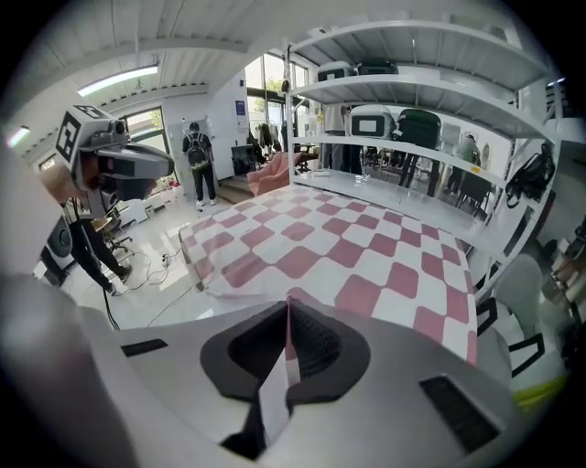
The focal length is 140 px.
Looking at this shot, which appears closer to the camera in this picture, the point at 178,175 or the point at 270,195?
the point at 270,195

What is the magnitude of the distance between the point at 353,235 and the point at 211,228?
1.434 ft

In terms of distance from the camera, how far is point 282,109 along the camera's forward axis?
4.256 metres

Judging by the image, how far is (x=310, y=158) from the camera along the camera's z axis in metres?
2.554

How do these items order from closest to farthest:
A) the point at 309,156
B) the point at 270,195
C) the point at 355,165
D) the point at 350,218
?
1. the point at 350,218
2. the point at 270,195
3. the point at 355,165
4. the point at 309,156

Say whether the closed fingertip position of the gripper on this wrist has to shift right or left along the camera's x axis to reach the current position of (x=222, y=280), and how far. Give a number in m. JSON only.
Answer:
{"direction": "left", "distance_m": 0.130}

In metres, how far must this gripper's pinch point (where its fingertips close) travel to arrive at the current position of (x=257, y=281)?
0.161

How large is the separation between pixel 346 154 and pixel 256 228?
2.060m

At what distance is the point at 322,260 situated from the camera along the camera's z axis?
0.944ft

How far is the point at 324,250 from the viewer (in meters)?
0.313

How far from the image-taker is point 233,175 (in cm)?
369.1

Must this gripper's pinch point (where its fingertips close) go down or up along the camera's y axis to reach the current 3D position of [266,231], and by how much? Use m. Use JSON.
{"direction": "up", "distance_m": 0.053}

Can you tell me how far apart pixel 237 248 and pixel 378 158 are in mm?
5136

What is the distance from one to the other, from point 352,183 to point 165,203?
3787 millimetres

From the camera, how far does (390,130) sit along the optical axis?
0.683 m

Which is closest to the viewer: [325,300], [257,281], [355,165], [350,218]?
[325,300]

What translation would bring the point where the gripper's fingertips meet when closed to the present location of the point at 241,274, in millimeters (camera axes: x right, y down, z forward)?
(-92, 35, 158)

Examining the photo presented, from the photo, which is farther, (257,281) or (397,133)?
(397,133)

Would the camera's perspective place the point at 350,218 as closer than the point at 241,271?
No

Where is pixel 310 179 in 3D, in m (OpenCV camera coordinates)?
(0.192, -0.486, 1.239)

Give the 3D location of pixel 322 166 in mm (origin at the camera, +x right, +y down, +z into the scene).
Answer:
(420, -840, 1671)

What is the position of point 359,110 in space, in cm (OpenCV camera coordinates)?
(48.6, -85.6, 72.6)

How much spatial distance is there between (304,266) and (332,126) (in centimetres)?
187.2

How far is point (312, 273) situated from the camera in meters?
0.261

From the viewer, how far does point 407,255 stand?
27.8cm

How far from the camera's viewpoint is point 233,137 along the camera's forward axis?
10.975ft

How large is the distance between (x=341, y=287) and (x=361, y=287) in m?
0.038
